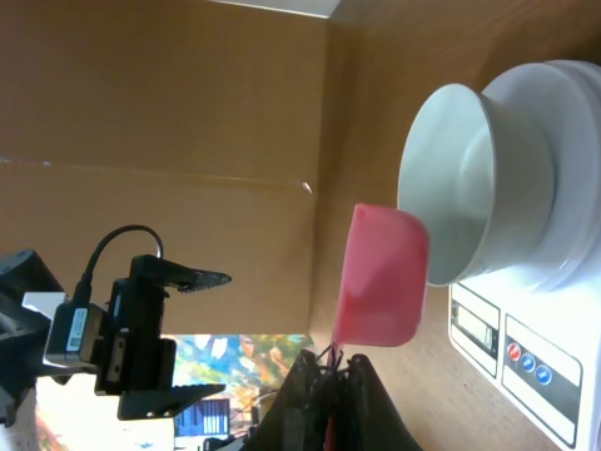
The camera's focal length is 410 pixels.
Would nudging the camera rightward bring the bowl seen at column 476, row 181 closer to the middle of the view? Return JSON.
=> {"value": "yes"}
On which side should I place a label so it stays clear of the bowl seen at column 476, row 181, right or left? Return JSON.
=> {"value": "left"}
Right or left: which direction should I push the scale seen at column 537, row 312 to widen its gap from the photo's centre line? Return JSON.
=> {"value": "right"}
